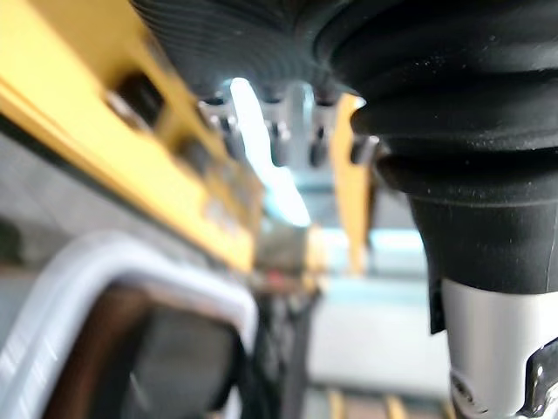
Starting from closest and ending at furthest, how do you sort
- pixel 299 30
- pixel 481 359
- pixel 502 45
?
pixel 502 45 < pixel 299 30 < pixel 481 359

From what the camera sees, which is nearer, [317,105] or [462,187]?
[462,187]

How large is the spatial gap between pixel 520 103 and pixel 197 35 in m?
0.088

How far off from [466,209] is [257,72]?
0.289 feet

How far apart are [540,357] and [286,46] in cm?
13.4

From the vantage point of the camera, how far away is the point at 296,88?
117 mm

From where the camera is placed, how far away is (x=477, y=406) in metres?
0.123

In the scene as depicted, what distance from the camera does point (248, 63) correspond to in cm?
9.9

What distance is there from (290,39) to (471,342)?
117 mm

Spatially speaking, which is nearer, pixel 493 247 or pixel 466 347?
pixel 493 247

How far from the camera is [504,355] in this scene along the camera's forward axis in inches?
3.48

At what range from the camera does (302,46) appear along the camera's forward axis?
3.12 inches

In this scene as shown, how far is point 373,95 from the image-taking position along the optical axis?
70mm

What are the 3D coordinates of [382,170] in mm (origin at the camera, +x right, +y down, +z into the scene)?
(29, -14, 82)

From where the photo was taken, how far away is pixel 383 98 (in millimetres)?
68

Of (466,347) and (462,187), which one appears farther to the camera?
(466,347)

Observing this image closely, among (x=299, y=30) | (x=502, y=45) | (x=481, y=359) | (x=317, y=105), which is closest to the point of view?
(x=502, y=45)

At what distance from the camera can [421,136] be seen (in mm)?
64

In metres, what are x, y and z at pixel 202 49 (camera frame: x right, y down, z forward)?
(-0.030, -0.058, 0.091)

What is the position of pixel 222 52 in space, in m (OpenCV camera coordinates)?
(-0.023, -0.058, 0.094)

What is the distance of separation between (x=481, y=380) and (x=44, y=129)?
0.667 meters

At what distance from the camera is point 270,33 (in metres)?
0.080

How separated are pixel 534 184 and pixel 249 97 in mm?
112
